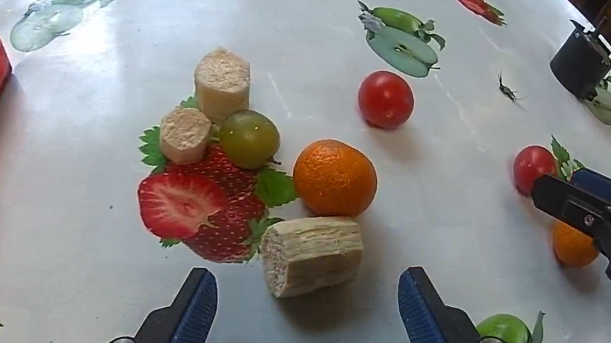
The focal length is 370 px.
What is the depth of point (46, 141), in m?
0.15
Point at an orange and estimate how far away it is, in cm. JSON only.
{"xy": [336, 179], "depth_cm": 14.5}
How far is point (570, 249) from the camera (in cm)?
17.2
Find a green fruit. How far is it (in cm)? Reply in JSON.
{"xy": [247, 134], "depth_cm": 15.6}
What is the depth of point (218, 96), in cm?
15.9
